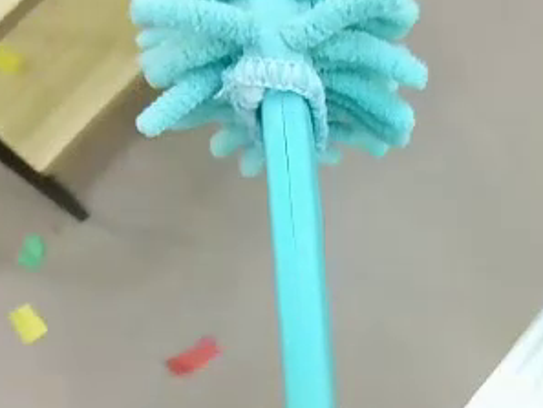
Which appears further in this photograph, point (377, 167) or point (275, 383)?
point (377, 167)

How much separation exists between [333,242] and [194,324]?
150 millimetres

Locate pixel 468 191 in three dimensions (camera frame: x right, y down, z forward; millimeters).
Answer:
(196, -15, 640)

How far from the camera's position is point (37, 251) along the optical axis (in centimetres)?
59.6

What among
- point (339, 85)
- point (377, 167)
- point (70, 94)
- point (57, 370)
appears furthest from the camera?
point (377, 167)

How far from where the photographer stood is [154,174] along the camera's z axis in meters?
0.618

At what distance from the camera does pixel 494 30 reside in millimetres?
676

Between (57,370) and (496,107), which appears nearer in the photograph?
(57,370)

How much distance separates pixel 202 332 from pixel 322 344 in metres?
0.491

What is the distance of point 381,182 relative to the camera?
2.081ft

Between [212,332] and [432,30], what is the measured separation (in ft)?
1.247

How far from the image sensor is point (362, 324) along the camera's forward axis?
1.994 ft

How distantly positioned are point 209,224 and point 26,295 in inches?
7.29

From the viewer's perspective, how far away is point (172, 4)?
0.421 feet

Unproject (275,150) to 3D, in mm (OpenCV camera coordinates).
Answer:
(1, -10, 124)

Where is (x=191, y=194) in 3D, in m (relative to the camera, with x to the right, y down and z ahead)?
(-0.075, -0.009, 0.617)

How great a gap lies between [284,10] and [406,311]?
20.41 inches

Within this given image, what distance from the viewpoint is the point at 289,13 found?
5.12 inches

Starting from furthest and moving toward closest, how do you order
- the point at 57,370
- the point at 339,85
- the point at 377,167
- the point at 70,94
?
the point at 377,167
the point at 57,370
the point at 70,94
the point at 339,85

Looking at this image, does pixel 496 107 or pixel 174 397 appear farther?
pixel 496 107

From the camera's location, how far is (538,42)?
0.678 meters

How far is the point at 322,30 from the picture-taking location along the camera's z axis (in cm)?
12.6

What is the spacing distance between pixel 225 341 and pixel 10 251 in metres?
0.222
